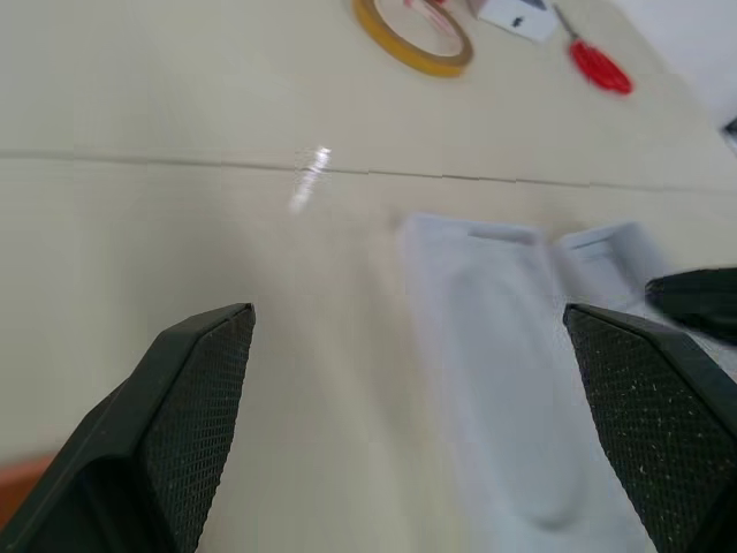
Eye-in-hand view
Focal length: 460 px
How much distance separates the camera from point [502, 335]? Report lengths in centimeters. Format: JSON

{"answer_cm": 26}

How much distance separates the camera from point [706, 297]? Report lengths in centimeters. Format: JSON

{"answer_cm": 17}

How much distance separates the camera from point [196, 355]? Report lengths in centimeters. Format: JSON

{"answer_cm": 7}

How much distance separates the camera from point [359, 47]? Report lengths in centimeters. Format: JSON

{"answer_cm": 35}

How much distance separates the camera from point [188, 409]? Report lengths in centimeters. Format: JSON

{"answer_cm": 7}

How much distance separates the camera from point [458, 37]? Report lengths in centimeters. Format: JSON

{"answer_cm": 40}

